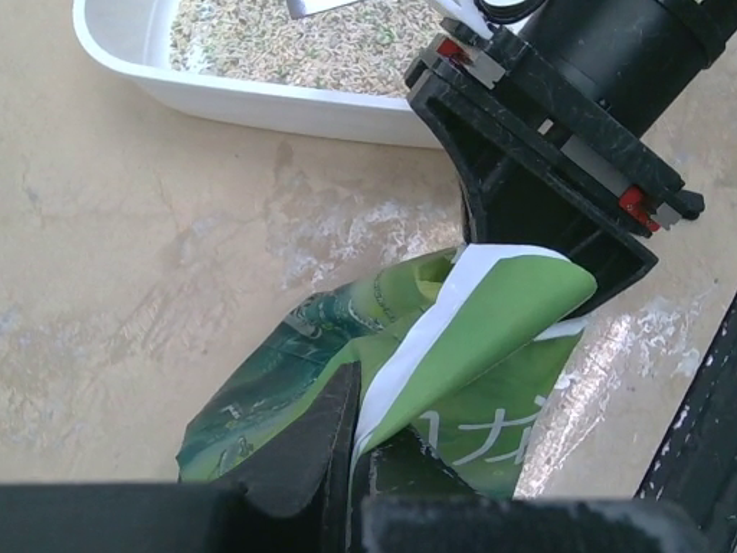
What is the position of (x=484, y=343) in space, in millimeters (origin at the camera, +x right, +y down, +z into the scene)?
(21, 12, 101)

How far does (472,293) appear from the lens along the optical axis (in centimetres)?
10.6

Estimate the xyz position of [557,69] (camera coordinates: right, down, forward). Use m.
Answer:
(0.059, -0.064, 0.172)

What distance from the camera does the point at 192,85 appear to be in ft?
1.165

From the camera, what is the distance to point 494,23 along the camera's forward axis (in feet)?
0.578

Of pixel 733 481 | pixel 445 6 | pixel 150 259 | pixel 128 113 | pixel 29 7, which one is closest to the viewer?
pixel 445 6

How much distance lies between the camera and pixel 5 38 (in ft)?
1.552

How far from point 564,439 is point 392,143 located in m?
0.238

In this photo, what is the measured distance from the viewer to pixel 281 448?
0.090 m

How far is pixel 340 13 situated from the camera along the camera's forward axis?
1.481 ft

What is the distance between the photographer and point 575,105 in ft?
0.537

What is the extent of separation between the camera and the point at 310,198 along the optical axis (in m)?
0.416

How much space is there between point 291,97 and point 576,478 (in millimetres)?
298

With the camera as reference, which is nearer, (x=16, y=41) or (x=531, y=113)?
(x=531, y=113)

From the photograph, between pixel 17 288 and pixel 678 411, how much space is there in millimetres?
461

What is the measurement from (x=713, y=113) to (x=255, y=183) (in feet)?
1.173

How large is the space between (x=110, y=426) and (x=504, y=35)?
0.341 m

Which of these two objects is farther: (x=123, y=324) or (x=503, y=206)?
(x=123, y=324)

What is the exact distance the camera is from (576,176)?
17.6 cm

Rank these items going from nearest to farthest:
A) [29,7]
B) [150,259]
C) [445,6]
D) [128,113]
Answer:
[445,6]
[150,259]
[128,113]
[29,7]

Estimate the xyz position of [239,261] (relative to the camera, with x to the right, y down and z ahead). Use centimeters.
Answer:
(-9.1, -1.1, 40.3)

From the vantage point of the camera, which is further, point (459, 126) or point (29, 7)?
point (29, 7)

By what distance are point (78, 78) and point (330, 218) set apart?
0.784 ft
